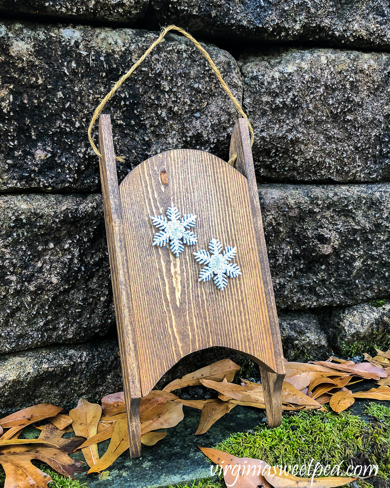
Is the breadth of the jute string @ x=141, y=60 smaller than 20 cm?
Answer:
Yes.
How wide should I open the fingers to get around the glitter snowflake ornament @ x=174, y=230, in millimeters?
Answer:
About 45 mm.
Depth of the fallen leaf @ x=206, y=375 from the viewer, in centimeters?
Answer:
About 64.3 cm.
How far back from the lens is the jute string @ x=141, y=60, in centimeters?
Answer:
About 55.5 cm.
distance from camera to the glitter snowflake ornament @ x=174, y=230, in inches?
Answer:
About 21.3 in.
